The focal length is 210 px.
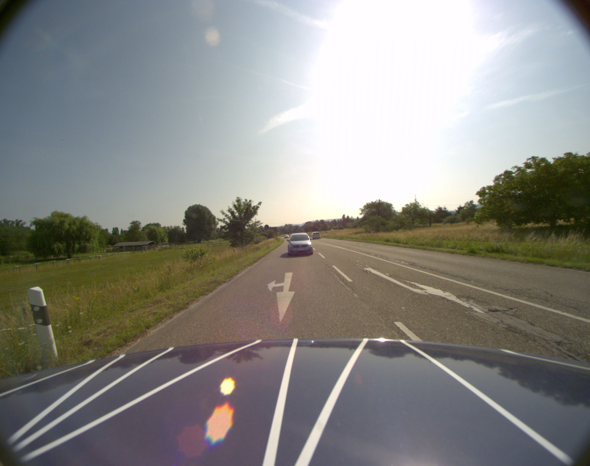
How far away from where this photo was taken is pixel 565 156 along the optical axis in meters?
20.2

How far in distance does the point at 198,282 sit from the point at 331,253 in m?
10.1

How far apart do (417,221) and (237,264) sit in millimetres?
70849

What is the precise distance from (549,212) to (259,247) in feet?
89.5

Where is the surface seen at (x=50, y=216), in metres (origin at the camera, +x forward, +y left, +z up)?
(57.13, 67.73, 5.10)

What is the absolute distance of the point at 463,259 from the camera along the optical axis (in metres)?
9.78

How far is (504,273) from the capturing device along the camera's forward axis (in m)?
6.85

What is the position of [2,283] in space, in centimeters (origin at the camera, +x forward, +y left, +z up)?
(2377, 3367, -552)

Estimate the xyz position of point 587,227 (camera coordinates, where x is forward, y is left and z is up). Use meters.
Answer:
(18.05, -25.38, 0.68)

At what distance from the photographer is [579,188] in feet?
66.6

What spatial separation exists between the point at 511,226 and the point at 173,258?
4993 cm

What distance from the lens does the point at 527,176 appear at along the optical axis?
19.0 metres

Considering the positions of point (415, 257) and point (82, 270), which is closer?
point (415, 257)

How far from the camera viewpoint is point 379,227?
47.4 metres

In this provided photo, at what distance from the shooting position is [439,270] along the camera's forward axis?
25.6 ft

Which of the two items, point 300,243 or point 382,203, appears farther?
point 382,203

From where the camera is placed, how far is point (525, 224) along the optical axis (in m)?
22.3

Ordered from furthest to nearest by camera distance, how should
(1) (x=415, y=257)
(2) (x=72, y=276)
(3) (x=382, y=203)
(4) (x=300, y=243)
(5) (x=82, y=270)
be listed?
(3) (x=382, y=203) > (5) (x=82, y=270) > (2) (x=72, y=276) > (4) (x=300, y=243) > (1) (x=415, y=257)

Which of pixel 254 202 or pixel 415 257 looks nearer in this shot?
pixel 415 257

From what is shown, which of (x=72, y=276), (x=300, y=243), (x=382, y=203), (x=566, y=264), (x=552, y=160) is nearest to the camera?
(x=566, y=264)

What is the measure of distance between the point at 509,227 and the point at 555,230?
3.14m

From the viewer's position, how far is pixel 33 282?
22562 mm

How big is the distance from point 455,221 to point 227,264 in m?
63.6
